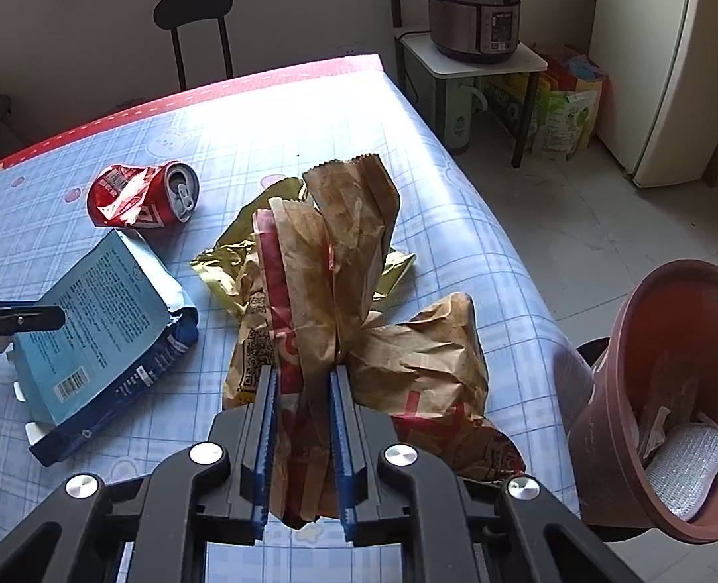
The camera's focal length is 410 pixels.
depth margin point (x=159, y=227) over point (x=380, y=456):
26.3 cm
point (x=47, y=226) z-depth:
37.2 cm
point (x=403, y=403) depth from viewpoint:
11.9 cm
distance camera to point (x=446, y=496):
6.7 cm
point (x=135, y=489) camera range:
6.6 cm
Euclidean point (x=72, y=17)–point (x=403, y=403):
142.3 cm
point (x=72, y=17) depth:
81.2 cm
